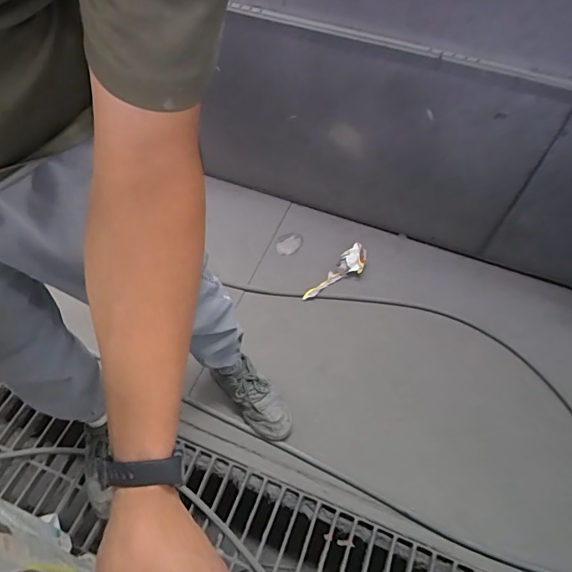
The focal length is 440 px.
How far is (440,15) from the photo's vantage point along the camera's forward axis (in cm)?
81.3

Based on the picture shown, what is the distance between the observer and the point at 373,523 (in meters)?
0.988

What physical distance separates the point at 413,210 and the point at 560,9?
60.5 centimetres

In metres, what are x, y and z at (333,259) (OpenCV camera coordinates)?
(0.138, -0.076, 1.281)

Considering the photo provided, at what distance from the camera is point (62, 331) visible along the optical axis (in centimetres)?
74.2

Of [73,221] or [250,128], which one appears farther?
[250,128]

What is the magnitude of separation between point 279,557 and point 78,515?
446mm

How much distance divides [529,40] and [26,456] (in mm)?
1304

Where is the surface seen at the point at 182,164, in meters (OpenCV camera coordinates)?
(-0.074, -0.087, 0.316)

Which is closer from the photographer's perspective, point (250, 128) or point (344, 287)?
point (250, 128)

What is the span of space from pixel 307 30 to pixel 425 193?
1.602 feet

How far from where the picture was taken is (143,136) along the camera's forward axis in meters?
0.294

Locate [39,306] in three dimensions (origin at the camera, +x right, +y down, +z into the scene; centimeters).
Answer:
(-36.4, 3.1, 65.6)

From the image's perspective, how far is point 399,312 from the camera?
1.290 metres

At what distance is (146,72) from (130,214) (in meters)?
0.099

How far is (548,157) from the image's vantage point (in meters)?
0.801

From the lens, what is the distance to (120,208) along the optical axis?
0.317 m

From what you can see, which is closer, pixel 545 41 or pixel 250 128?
pixel 545 41

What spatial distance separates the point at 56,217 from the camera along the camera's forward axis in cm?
46.6

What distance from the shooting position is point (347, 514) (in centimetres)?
99.3

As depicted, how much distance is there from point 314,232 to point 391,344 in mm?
394

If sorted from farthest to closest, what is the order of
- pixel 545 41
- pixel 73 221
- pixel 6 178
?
pixel 545 41 → pixel 73 221 → pixel 6 178

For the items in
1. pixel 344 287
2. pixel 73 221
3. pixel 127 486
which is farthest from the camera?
pixel 344 287
